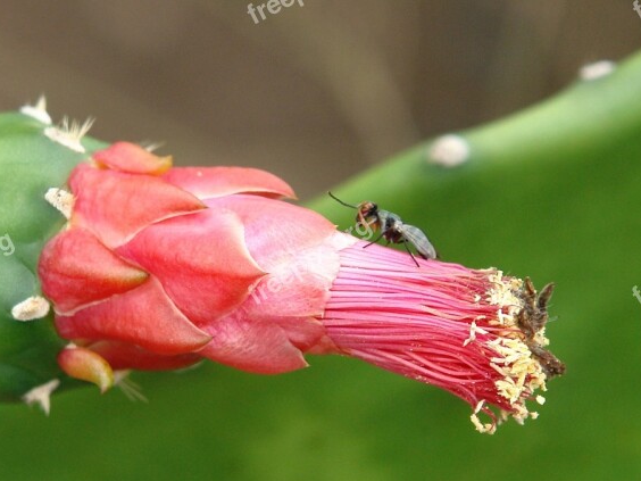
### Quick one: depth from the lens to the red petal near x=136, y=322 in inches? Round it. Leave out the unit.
4

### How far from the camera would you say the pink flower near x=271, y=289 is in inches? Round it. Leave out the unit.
4

